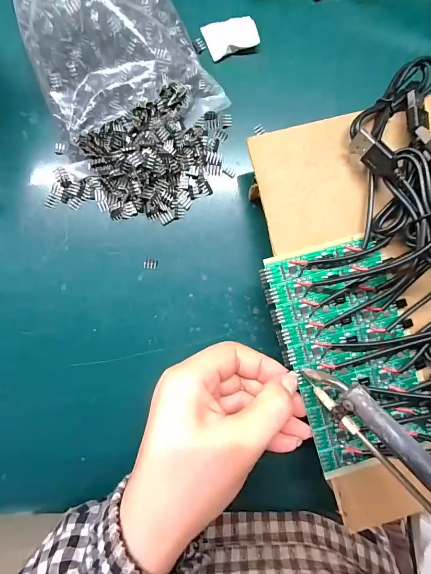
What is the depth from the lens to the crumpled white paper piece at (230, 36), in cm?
24.4
